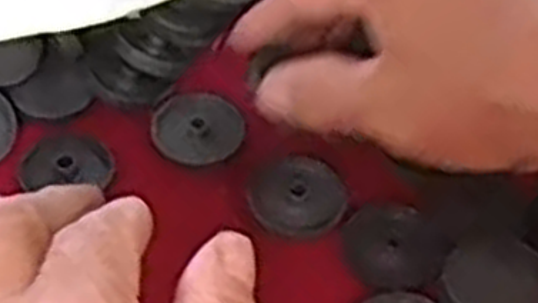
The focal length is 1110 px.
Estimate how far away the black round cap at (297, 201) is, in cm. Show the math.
Edges: (246, 196), (349, 196)
Actual size ≈ 3.6 cm
Apparent size = 349 - 246 = 103 px
Depth = focal length × actual size / apparent size = 1110 × 3.6 / 103 = 38.8 cm
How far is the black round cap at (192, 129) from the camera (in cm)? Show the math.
Edges: (149, 129), (246, 129)
Actual size ≈ 3.6 cm
Apparent size = 246 - 149 = 97 px
Depth = focal length × actual size / apparent size = 1110 × 3.6 / 97 = 41.2 cm
